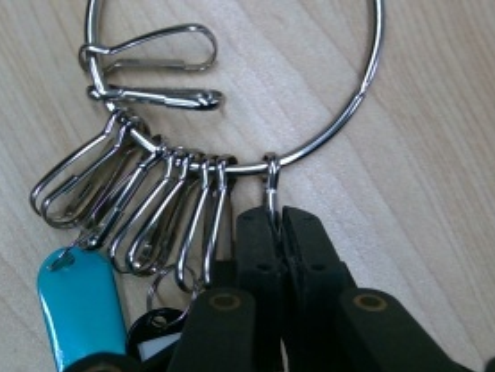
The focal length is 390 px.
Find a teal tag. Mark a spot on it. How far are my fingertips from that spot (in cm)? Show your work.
Where the fingertips would meet: pixel (272, 244), depth ≈ 11.2 cm
Teal tag: pixel (75, 279), depth ≈ 10.7 cm
Ahead = object depth - fingertip depth = 10.7 - 11.2 = -0.5 cm
Right of the fingertips ≈ -5.5 cm
Down from the fingertips ≈ 0.9 cm
Distance = √(ahead² + right² + down²) = √((-0.5)² + (-5.5)² + 0.9²) = 5.6 cm
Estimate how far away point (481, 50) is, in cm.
11.4
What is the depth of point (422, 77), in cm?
11.4
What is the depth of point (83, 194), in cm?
11.2
